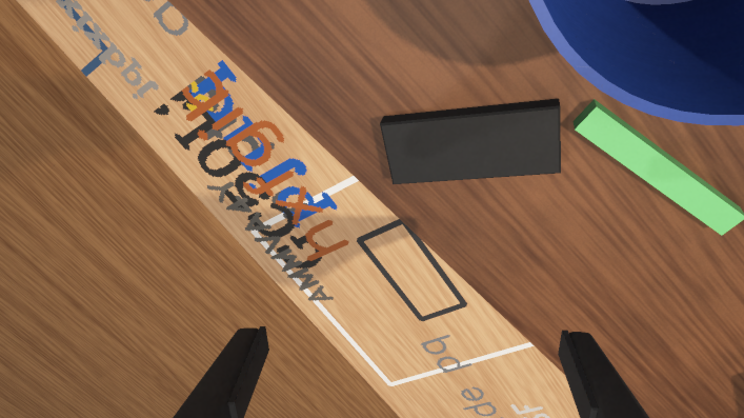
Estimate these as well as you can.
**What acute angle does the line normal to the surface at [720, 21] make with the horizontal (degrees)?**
Approximately 6°

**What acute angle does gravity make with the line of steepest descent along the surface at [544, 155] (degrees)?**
Approximately 90°

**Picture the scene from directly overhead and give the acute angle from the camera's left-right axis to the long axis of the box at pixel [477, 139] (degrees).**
Approximately 12°

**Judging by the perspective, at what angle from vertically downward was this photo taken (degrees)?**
Approximately 36°

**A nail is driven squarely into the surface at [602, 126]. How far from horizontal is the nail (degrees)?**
Approximately 90°

